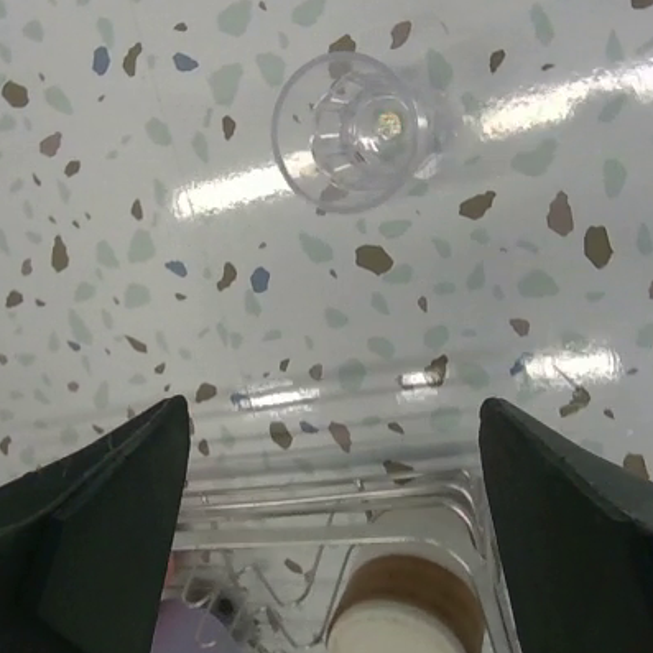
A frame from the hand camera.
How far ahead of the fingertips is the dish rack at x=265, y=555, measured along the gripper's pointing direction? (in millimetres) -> 85 mm
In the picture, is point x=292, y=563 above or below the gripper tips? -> below
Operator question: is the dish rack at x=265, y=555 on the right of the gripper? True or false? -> false
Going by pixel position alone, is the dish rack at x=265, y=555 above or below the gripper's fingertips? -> below
